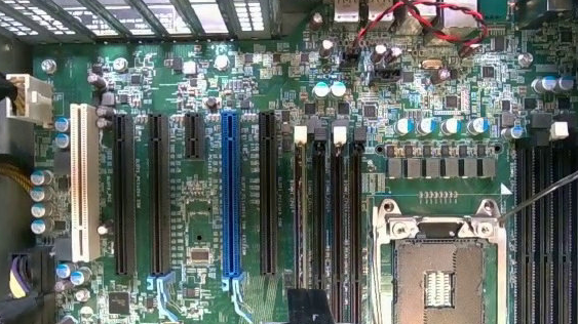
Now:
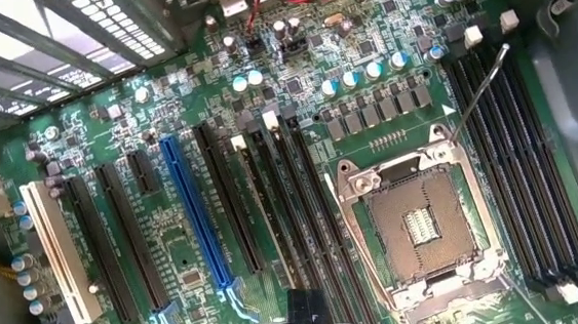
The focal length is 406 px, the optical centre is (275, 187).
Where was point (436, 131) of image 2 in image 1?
[486, 206]
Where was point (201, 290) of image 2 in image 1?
[204, 271]
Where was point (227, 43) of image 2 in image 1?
[325, 46]
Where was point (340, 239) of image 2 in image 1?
[358, 272]
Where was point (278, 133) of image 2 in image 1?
[340, 150]
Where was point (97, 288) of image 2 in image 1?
[106, 231]
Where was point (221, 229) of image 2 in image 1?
[247, 219]
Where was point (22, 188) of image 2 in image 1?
[72, 106]
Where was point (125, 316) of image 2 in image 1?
[123, 268]
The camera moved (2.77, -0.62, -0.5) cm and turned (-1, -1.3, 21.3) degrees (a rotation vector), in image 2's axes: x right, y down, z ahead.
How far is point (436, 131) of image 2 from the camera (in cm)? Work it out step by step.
In image 1: (486, 206)
Lens distortion: small
Corrected for the turn = (486, 206) rotated by (1, 1.3, -21.3) degrees = (489, 119)
Parallax in x = 489 - 436 = 53 px
Pixels from centre = 489 - 275 = 214 px
Depth = (focal length · move right - pixels from centre · move ahead) / parallax = (406 · 2.77 - 214 · (-0.5)) / 53 = (1124.62 - (-107)) / 53 = 1231.62 / 53 = 23.2 cm
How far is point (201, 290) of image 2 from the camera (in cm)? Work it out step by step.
In image 1: (204, 271)
Lens distortion: small
Corrected for the turn = (204, 271) rotated by (1, 1.3, -21.3) degrees = (247, 282)
Parallax in x = 247 - 201 = 46 px
Pixels from centre = 247 - 275 = -28 px
Depth = (focal length · move right - pixels from centre · move ahead) / parallax = (406 · 2.77 - (-28) · (-0.5)) / 46 = (1124.62 - 14) / 46 = 1110.62 / 46 = 24.1 cm
